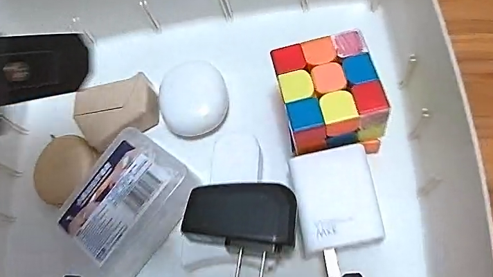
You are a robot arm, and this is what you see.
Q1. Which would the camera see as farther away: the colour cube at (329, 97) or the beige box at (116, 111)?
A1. The beige box, it's more distant.

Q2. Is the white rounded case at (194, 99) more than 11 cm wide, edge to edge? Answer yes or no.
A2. no

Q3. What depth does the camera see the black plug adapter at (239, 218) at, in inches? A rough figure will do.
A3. Estimated at 8 in.

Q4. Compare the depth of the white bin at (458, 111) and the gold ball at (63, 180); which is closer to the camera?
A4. the white bin

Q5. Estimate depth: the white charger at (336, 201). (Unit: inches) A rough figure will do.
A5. Approximately 9 in.

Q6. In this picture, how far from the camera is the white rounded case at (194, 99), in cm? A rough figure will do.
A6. I'd say 27 cm.

